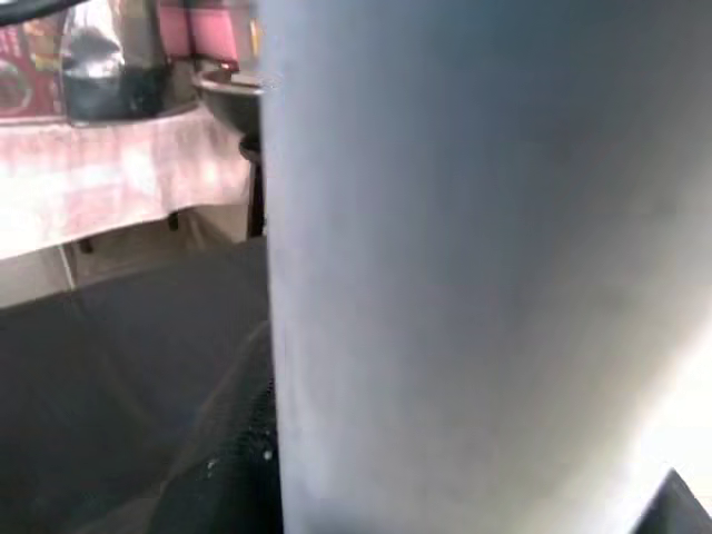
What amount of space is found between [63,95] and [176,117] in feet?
0.60

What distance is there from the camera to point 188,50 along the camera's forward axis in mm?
884

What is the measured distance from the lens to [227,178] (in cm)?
96.8

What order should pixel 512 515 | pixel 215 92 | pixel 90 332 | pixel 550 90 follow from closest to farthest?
1. pixel 550 90
2. pixel 512 515
3. pixel 90 332
4. pixel 215 92

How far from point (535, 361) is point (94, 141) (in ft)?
2.99

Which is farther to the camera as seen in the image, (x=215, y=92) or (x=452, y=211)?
(x=215, y=92)

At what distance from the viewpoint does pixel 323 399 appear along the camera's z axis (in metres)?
0.06

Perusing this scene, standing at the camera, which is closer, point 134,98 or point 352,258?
point 352,258

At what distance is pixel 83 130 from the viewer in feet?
2.53

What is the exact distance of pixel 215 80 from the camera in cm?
76.1

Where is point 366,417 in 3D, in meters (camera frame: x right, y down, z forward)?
(0.001, 0.020, 0.058)

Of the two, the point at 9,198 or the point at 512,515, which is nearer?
the point at 512,515

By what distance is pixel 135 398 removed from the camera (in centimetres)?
27.2

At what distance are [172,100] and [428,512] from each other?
96.2 cm

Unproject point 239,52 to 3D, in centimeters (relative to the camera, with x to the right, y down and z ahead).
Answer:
(-21.0, -37.0, 78.5)

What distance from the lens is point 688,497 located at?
63 millimetres

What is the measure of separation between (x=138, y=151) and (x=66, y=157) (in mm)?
118

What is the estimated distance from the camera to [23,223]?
771mm

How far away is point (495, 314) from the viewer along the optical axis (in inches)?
1.94

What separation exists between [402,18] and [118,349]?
32.7 centimetres

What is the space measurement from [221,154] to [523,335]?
967 mm

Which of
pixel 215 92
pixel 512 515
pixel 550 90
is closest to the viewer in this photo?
pixel 550 90

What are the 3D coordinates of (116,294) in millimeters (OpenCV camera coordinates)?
(-197, 25, 362)
